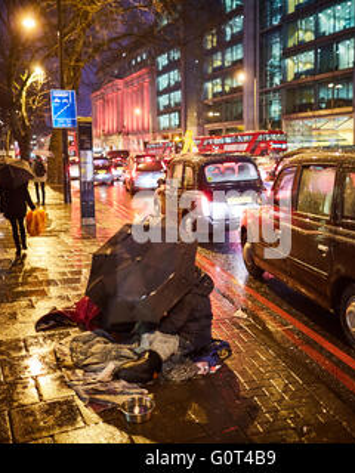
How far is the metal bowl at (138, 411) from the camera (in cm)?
353.0
